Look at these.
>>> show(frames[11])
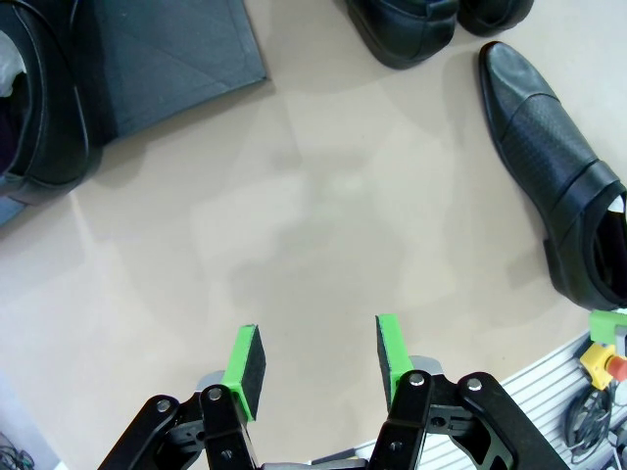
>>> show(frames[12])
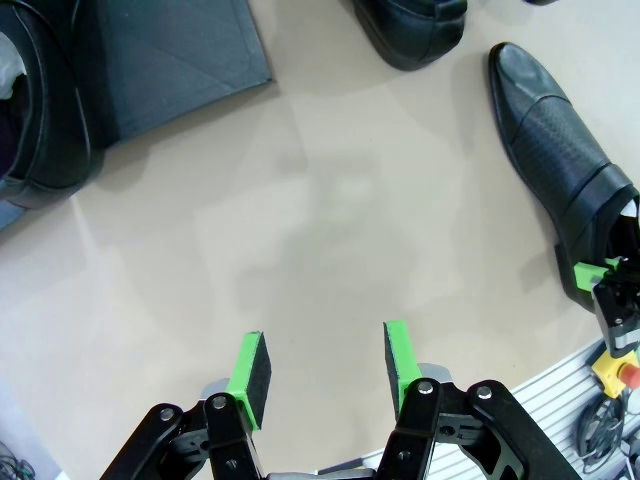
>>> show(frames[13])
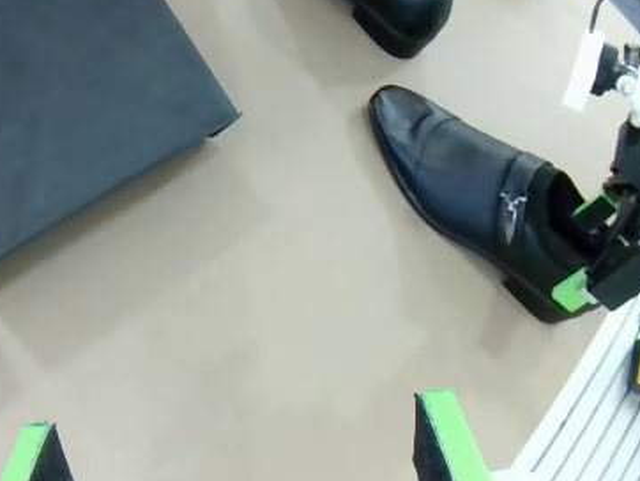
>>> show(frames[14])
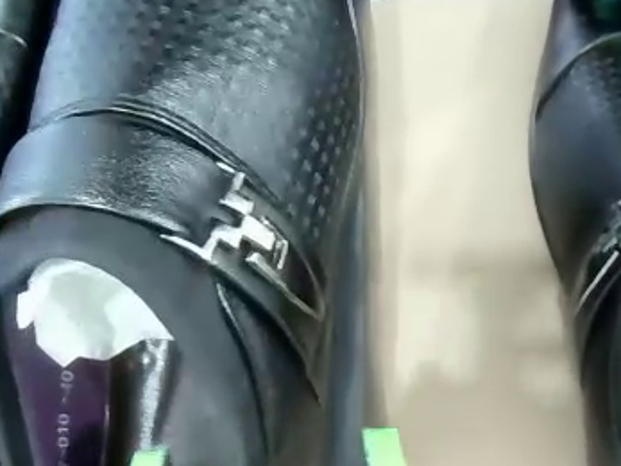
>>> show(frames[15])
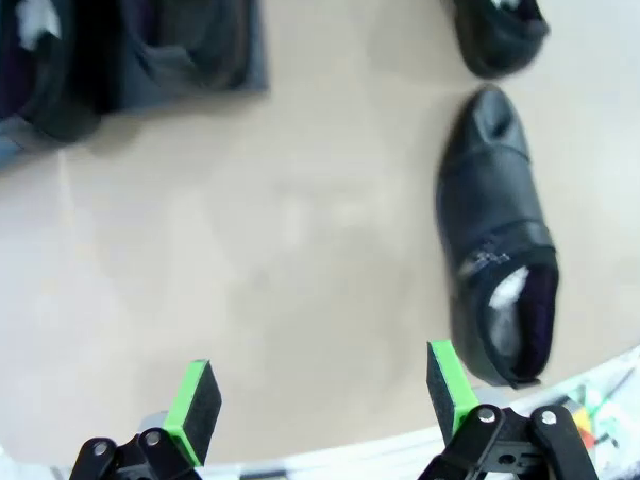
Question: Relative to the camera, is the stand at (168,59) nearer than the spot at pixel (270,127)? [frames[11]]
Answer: yes

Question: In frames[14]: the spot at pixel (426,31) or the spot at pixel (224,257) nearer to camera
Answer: the spot at pixel (224,257)

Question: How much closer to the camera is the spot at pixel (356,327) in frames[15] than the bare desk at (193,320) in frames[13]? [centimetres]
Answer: 9.7 centimetres

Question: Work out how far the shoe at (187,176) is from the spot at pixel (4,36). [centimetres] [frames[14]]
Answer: 11.1 centimetres

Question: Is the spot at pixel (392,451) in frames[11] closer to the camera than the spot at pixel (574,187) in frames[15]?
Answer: yes

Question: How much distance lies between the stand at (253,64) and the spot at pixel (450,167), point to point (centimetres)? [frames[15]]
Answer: 18.8 centimetres

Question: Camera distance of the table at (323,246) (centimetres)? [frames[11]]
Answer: 30.9 centimetres

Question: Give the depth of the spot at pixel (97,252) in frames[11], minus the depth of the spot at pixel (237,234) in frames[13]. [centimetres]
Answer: -18.7 centimetres

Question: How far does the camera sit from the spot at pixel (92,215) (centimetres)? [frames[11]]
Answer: 30.0 centimetres

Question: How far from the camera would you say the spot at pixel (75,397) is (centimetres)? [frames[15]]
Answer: 34.5 centimetres

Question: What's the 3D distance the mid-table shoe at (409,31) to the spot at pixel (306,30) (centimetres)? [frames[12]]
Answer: 10.5 centimetres

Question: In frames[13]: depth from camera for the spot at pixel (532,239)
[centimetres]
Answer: 51.3 centimetres

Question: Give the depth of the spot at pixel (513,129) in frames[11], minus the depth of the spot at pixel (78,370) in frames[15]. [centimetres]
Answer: -8.2 centimetres

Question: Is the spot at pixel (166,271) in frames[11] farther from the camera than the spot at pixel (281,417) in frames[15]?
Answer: no

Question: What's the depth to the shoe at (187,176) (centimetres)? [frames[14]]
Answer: 12.9 centimetres

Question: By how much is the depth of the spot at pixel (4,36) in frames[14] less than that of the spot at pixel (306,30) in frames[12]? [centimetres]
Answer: 9.1 centimetres

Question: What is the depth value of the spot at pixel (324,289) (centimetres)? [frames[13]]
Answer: 50.1 centimetres

